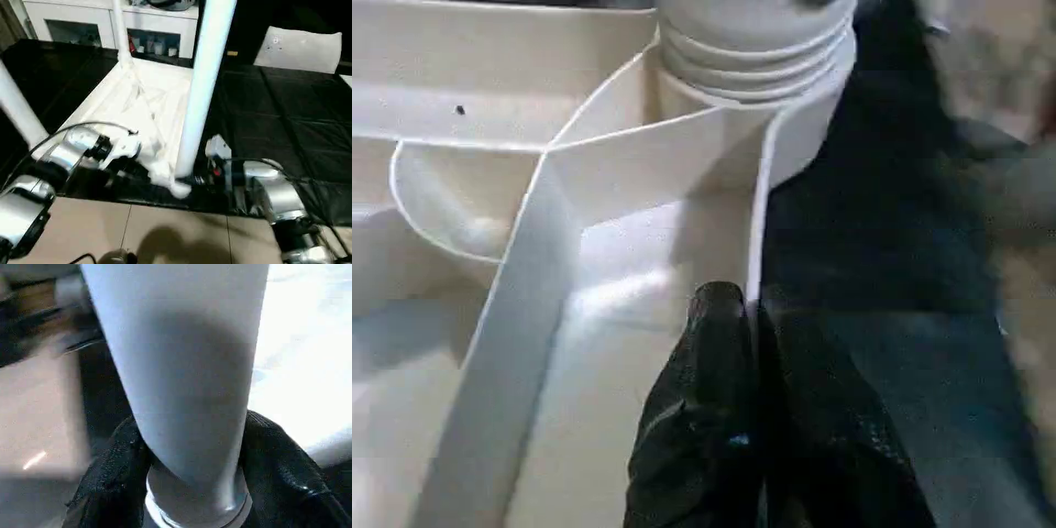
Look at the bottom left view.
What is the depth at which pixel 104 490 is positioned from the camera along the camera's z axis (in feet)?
0.200
